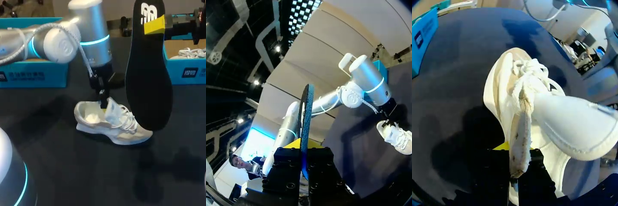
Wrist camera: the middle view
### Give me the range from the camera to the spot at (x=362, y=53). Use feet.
5.8 feet.

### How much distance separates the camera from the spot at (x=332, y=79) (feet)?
6.7 feet.

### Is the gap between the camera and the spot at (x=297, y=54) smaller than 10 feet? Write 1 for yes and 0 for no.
1

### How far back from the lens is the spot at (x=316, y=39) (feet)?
5.5 feet.

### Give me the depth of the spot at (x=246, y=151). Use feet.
4.8 feet.

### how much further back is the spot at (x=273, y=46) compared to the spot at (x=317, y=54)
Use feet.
9.3 feet.

